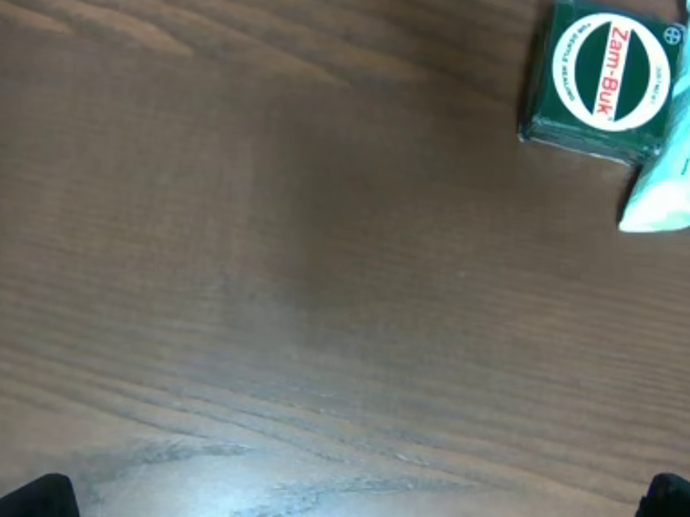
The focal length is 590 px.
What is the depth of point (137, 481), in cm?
27.4
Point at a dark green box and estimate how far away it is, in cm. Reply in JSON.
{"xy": [595, 112], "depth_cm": 26.5}
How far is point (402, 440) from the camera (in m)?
0.279
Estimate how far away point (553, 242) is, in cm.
28.7
